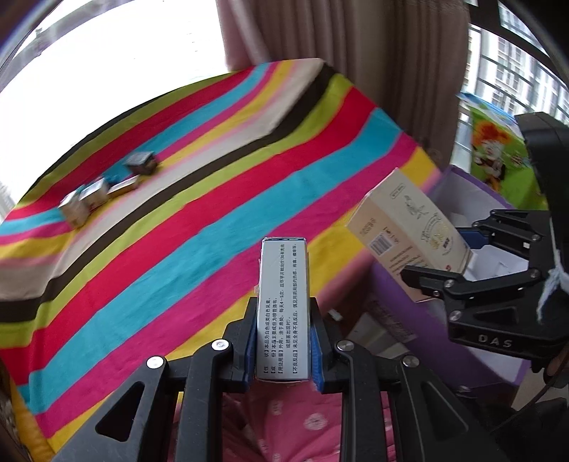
In this image, the depth of the surface at <193, 185> is roughly 32.0 centimetres.
Of the purple box at <435, 334> and the narrow grey-white medicine box at <283, 306>, the camera is farther from the purple box.
Given the surface at <319, 209> and the surface at <353, 104>, the farther one from the lens is the surface at <353, 104>.
Looking at the surface at <418, 295> and the surface at <238, 265>, the camera sits closer to the surface at <418, 295>.
Comparing the surface at <338, 66> and the surface at <415, 164>, the more distant object is the surface at <338, 66>.
Between the narrow grey-white medicine box at <283, 306> and the surface at <415, 164>, the distance is 33.9 centimetres.
